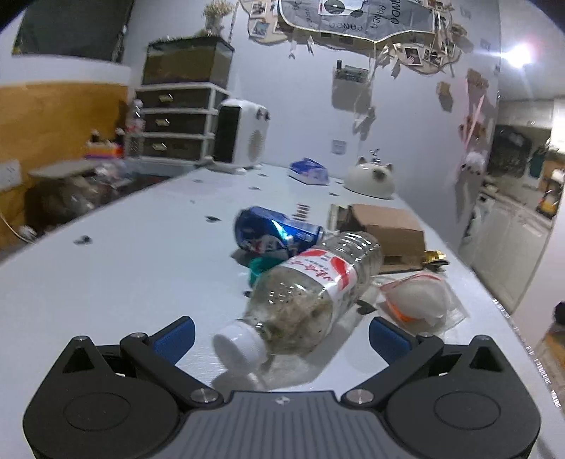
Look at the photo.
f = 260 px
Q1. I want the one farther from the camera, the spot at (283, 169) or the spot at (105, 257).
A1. The spot at (283, 169).

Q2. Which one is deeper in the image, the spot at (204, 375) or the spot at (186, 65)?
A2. The spot at (186, 65).

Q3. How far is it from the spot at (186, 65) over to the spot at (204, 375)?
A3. 973mm.

